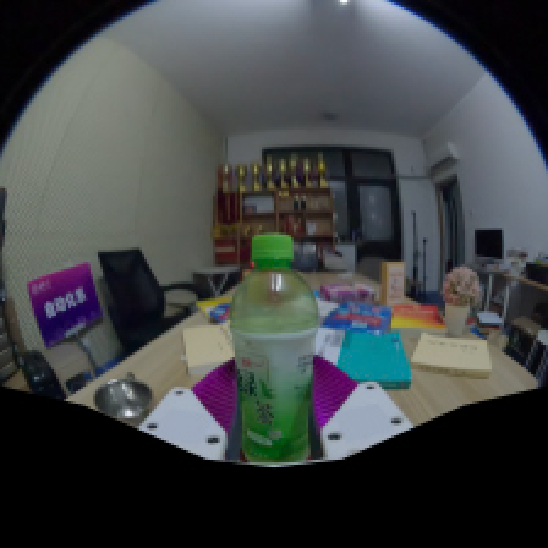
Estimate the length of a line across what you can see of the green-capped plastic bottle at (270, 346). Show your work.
Physical size ≈ 4.2 cm
Opposite edges: (232, 346), (313, 348)
Size in pixels = √((313 - 232)² + (348 - 346)²) = 81 px
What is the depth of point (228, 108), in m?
2.32
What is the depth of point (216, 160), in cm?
300.4
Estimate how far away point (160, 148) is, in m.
1.66
